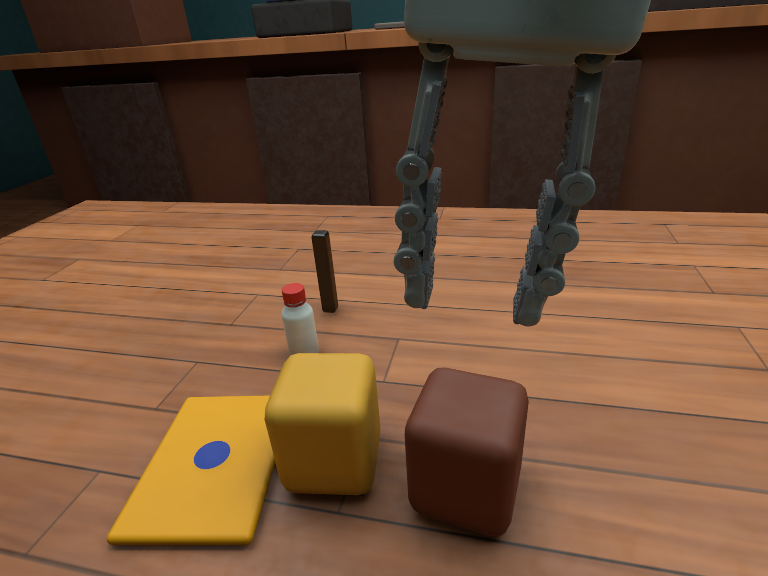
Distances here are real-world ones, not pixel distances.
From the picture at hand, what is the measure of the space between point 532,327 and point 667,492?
27.1cm

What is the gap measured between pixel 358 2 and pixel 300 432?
4220 mm

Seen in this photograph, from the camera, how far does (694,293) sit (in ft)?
2.324

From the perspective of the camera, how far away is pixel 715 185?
8.223 ft

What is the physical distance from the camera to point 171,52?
105.73 inches

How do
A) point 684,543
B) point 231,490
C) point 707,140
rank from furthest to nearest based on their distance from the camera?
point 707,140 → point 231,490 → point 684,543

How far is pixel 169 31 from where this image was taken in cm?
296.8

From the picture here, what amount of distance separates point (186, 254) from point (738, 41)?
8.560 feet

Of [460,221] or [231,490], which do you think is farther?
[460,221]

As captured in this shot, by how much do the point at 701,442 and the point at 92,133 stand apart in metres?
3.675

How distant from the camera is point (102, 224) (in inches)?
44.89

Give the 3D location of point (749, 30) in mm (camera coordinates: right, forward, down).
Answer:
(1665, 2161, -1173)

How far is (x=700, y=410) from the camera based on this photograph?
19.97 inches

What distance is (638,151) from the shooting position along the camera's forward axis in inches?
98.82

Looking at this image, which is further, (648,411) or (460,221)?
(460,221)

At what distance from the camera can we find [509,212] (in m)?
1.040

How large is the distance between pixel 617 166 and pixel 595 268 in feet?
6.615

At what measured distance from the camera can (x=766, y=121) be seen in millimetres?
2316

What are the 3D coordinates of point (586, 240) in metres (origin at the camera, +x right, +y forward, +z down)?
(0.381, 0.892, -0.089)

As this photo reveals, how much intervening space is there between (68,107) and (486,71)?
8.705ft

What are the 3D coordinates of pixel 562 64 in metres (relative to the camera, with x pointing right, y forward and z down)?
(0.066, 0.174, -0.082)

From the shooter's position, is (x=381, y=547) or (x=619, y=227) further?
(x=619, y=227)

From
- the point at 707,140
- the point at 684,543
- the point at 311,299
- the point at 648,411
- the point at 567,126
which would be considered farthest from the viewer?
the point at 707,140
